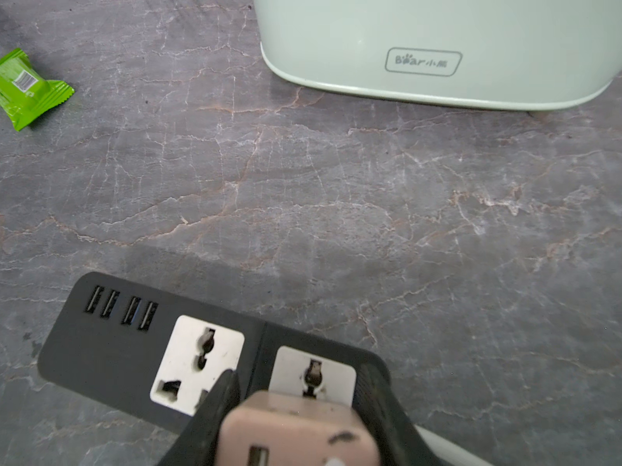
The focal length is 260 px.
Prompt: Of the black power strip seen at column 102, row 347 and the pinkish plug adapter seen at column 288, row 431, which has the smaller depth?
Response: The pinkish plug adapter

Prompt: Work out how far the point at column 595, row 384 is from the black power strip seen at column 102, row 347. Give it in cm. Roughly is fine.
Response: About 23 cm

Prompt: Is the point at column 371, row 123 set back farther from the camera than the point at column 248, row 25? (yes/no)
Response: No

Prompt: How far does the camera sit from the point at column 595, row 384? Give it in cm. Roughly is fine.
Response: About 13 cm

